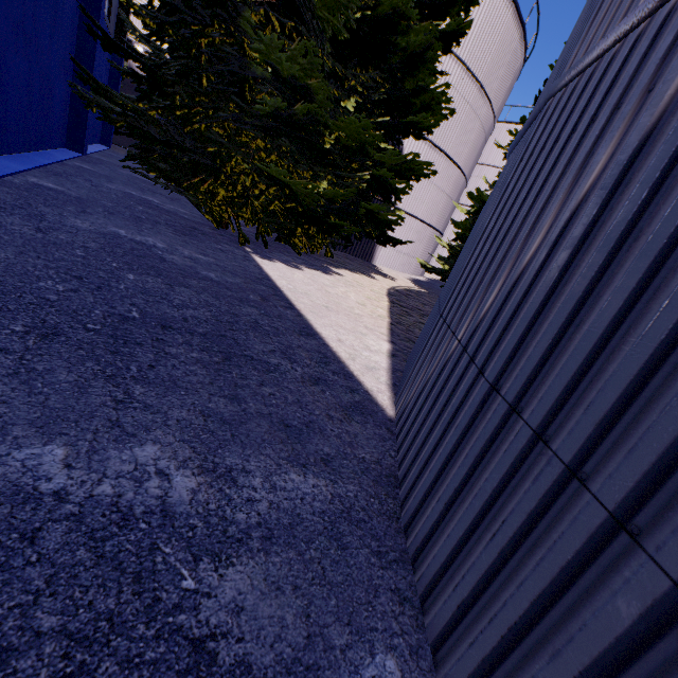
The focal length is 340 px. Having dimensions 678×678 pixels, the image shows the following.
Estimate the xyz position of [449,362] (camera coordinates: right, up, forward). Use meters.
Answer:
(0.74, -0.16, 2.26)

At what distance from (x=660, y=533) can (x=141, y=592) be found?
156 cm

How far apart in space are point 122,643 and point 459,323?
230 cm

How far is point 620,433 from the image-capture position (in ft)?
3.16

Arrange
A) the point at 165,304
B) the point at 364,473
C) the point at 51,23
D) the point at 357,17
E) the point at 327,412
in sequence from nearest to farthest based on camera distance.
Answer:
the point at 364,473, the point at 327,412, the point at 165,304, the point at 357,17, the point at 51,23

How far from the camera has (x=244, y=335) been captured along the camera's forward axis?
11.3 ft

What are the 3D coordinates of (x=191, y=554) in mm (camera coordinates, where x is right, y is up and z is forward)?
(-595, -868, 1364)

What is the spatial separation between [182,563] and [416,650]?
3.27ft

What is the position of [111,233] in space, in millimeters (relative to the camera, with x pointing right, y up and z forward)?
(-3265, 1515, 4871)

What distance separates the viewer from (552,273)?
4.81 feet

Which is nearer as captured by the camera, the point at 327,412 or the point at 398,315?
the point at 327,412

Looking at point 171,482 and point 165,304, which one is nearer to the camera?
point 171,482

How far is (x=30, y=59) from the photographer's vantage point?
280 inches

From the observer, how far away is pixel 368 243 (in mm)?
16297

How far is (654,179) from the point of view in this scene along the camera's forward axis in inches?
45.1

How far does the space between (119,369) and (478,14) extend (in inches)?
743

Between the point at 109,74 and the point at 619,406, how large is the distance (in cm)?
2582

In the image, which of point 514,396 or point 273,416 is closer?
point 514,396

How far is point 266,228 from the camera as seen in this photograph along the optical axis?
8.77 m

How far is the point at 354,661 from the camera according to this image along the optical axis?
4.08 feet

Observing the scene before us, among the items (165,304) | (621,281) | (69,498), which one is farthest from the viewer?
(165,304)

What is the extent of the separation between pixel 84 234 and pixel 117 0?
815 inches

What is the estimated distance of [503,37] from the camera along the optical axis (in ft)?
48.8
